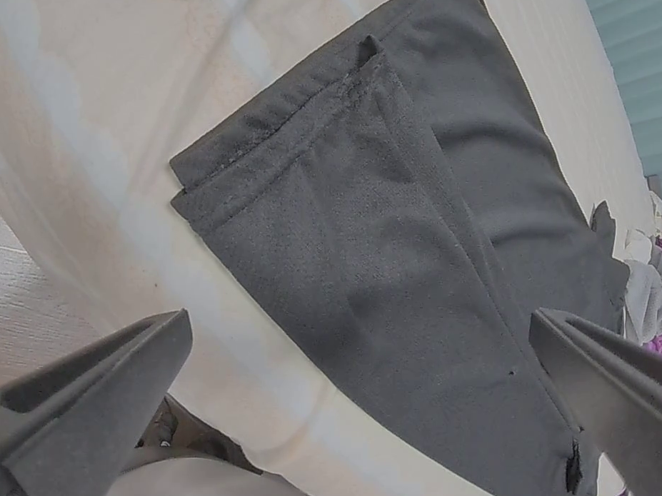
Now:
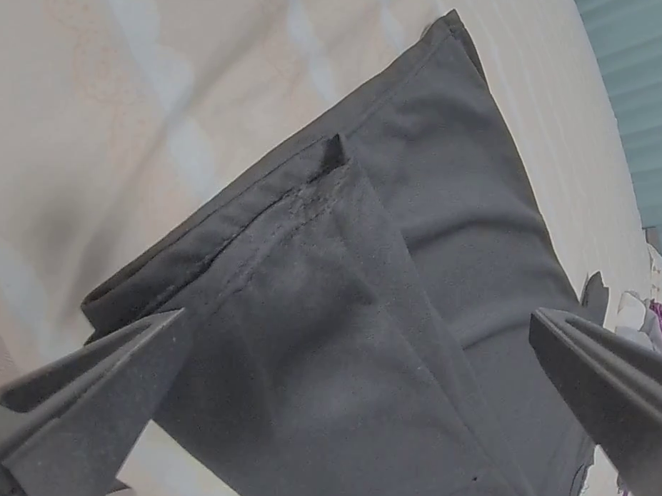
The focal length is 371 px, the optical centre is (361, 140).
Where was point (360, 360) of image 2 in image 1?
[404, 238]
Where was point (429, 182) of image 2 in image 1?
[446, 91]
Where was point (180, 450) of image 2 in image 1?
[255, 311]
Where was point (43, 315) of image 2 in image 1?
[126, 186]
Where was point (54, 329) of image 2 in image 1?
[137, 197]
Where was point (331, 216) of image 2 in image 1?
[372, 96]
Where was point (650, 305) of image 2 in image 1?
[656, 241]
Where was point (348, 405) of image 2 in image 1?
[397, 281]
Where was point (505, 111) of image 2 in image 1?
[507, 42]
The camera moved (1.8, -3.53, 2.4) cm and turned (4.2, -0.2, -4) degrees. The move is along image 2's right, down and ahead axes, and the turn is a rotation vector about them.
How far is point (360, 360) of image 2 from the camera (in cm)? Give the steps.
Same point in image 1: (404, 238)
Lens distortion: too large to triangulate
Estimated depth ~ 15.1 cm
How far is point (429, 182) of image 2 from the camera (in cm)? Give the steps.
Same point in image 1: (446, 91)
Lens distortion: small
Corrected for the turn = (446, 91) rotated by (-4.2, 0.2, 4) degrees = (449, 124)
Disparity in y = 124 - 182 = -58 px
Pixels from centre = 124 - 140 = -16 px
Depth = (focal length * move down - pixels from centre * move ahead) / disparity = (371 * (-3.53) - (-16) * 2.4) / (-58) = (-1309.63 - (-38.4)) / (-58) = -1271.23 / (-58) = 21.9 cm
